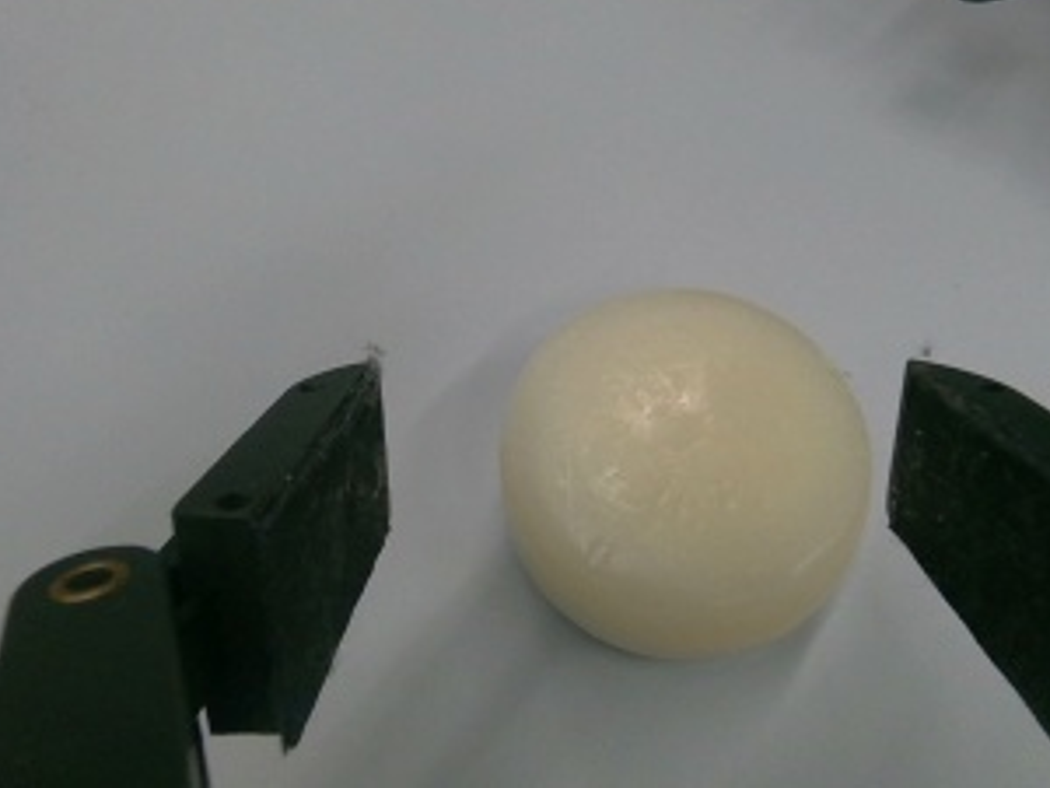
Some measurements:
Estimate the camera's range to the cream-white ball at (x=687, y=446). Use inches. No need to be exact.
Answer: Estimated at 5 in.
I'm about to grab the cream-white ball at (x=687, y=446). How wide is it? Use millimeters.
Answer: The cream-white ball at (x=687, y=446): about 62 mm.
